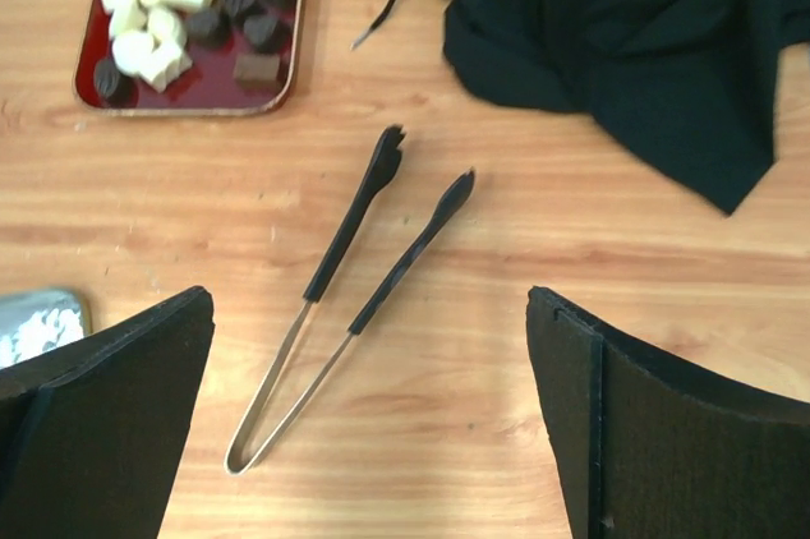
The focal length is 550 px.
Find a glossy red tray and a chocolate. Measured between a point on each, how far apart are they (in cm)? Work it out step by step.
Glossy red tray: at (205, 92), depth ≈ 40.5 cm
Chocolate: at (265, 28), depth ≈ 39.6 cm
Offset across the image ≈ 6.4 cm
Depth offset = 40.5 - 39.6 = 0.9 cm
Total distance = √(offset across the image² + depth offset²) = √(6.4² + 0.9²) = 6.5 cm
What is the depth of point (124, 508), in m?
0.101
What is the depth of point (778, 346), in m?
0.322
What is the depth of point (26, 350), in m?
0.373
